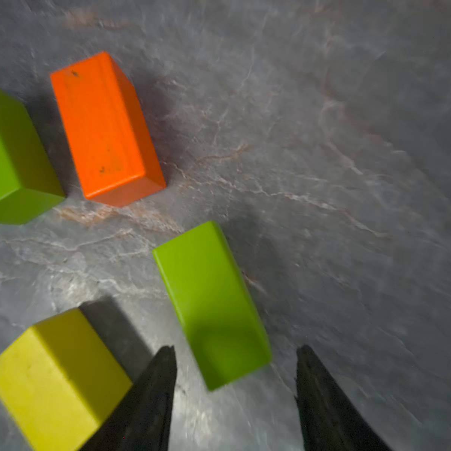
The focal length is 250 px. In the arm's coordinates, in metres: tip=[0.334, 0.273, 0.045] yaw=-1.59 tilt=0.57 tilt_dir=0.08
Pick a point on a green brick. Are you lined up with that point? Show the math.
Green brick: pixel (209, 296)
Spot straight below the gripper: (233, 356)
Offset right in the image ≈ -0.010 m
Offset up in the image ≈ 0.022 m
Image right, in the arm's axes = (cos(yaw), sin(yaw)) = (cos(-1.59), sin(-1.59)) = (-0.019, -1.000)
Image up, in the arm's axes = (-sin(yaw), cos(yaw)) = (1.000, -0.019)
Move = offset right * image right + offset up * image up = -0.010 * (-0.019, -1.000) + 0.022 * (1.000, -0.019) = (0.022, 0.010) m
New position = tip + move = (0.334, 0.273) + (0.022, 0.010) = (0.356, 0.283) m
Length of the move = sqrt(0.022^2 + 0.010^2) = 0.024 m
Lined up (within 0.02 m)? 0.024 >= 0.02, so no
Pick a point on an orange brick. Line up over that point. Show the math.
Orange brick: pixel (103, 128)
Spot straight below the gripper: (233, 356)
Offset right in the image ≈ -0.059 m
Offset up in the image ≈ 0.090 m
Image right, in the arm's axes = (cos(yaw), sin(yaw)) = (cos(-1.59), sin(-1.59)) = (-0.019, -1.000)
Image up, in the arm's axes = (-sin(yaw), cos(yaw)) = (1.000, -0.019)
Move = offset right * image right + offset up * image up = -0.059 * (-0.019, -1.000) + 0.090 * (1.000, -0.019) = (0.091, 0.057) m
New position = tip + move = (0.334, 0.273) + (0.091, 0.057) = (0.425, 0.330) m
Length of the move = sqrt(0.091^2 + 0.057^2) = 0.107 m
Lined up to begin with (within 0.02 m)? 0.107 >= 0.02, so no
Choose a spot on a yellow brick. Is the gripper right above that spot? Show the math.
Yellow brick: pixel (53, 378)
Spot straight below the gripper: (233, 356)
Offset right in the image ≈ -0.078 m
Offset up in the image ≈ -0.011 m
Image right, in the arm's axes = (cos(yaw), sin(yaw)) = (cos(-1.59), sin(-1.59)) = (-0.019, -1.000)
Image up, in the arm's axes = (-sin(yaw), cos(yaw)) = (1.000, -0.019)
Move = offset right * image right + offset up * image up = -0.078 * (-0.019, -1.000) + (-0.011) * (1.000, -0.019) = (-0.010, 0.078) m
New position = tip + move = (0.334, 0.273) + (-0.010, 0.078) = (0.324, 0.351) m
Length of the move = sqrt((-0.010)^2 + 0.078^2) = 0.079 m
Lined up (within 0.02 m)? 0.079 >= 0.02, so no
